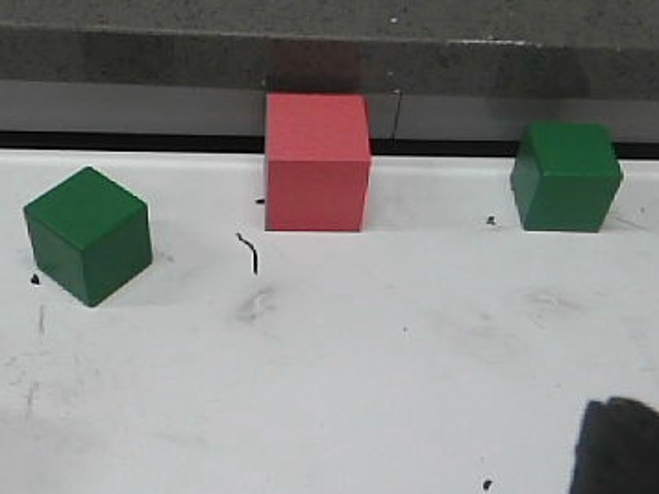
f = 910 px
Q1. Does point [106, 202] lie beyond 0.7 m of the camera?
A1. No

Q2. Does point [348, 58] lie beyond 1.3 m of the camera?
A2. No

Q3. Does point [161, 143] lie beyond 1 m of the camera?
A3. No

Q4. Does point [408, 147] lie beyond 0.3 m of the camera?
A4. Yes

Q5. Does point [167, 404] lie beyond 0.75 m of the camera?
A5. No

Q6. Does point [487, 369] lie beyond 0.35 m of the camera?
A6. Yes

